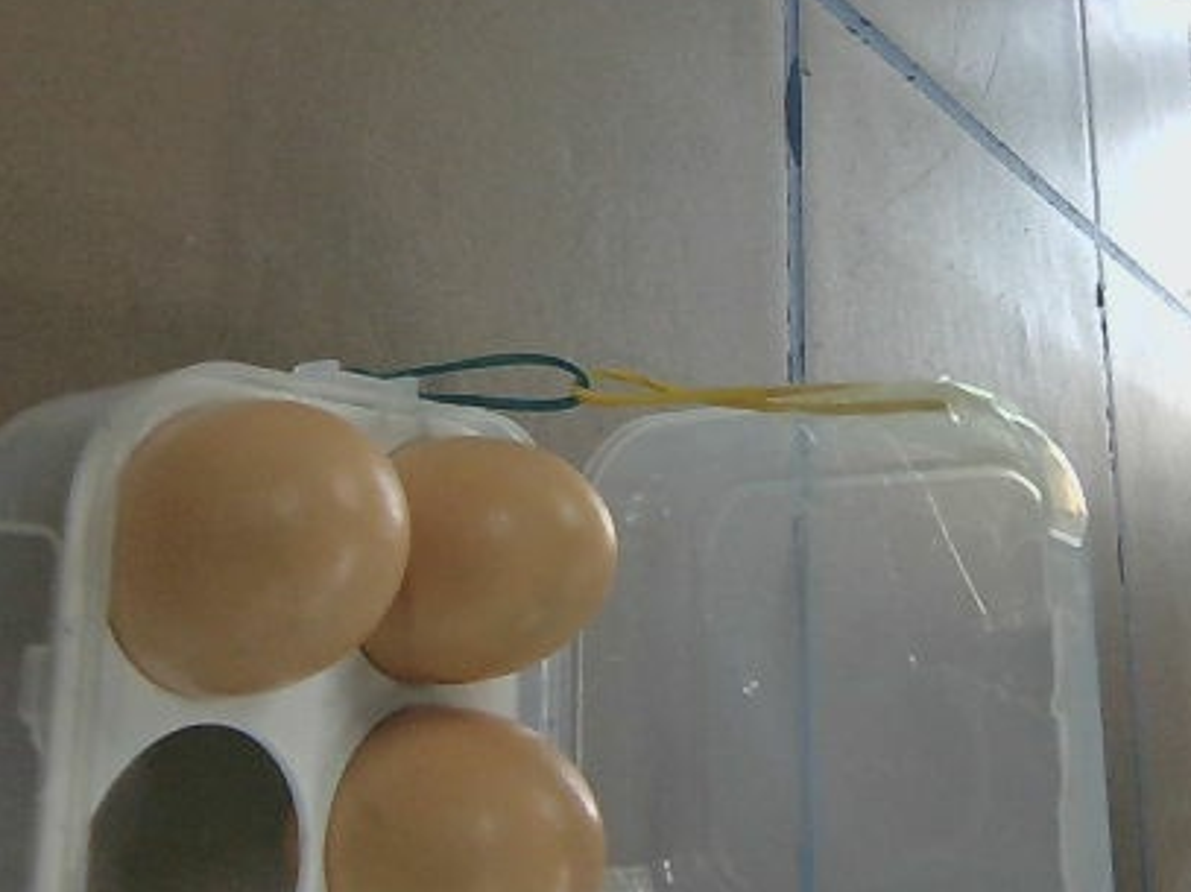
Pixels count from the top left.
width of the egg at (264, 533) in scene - 1.6 inches.
